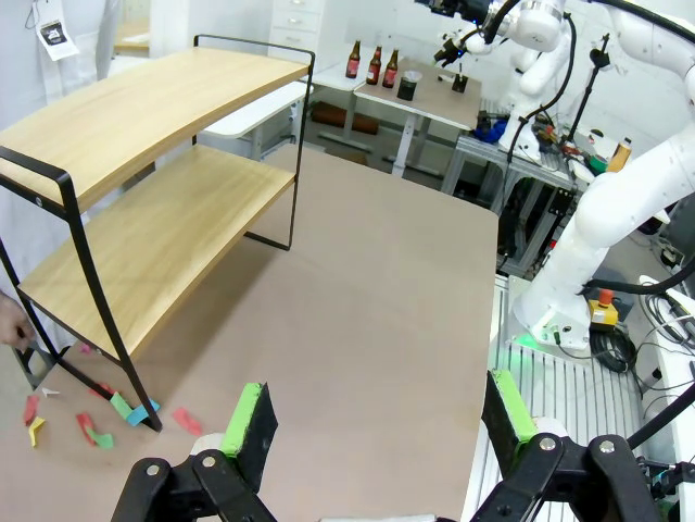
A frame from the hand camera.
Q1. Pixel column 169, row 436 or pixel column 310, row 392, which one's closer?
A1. pixel column 169, row 436

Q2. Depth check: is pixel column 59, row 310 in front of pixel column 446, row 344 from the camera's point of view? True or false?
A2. true

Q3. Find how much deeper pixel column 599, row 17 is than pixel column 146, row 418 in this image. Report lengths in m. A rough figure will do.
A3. 1.93

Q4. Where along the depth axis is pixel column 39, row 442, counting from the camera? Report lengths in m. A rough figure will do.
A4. 0.36

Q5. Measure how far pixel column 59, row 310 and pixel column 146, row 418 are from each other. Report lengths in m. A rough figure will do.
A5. 0.18

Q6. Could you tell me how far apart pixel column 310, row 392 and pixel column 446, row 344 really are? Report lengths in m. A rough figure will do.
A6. 0.24

